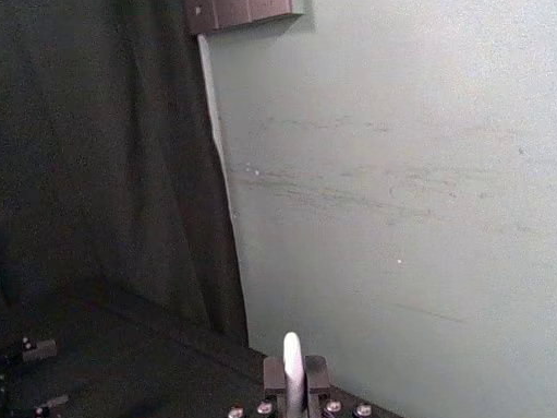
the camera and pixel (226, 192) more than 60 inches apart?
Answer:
No.
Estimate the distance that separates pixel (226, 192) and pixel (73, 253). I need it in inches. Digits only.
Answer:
14.1
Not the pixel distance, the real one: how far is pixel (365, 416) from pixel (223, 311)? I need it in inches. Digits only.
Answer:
37.9
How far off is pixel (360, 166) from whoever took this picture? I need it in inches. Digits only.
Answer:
30.5
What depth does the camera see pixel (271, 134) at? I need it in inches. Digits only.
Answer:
34.6
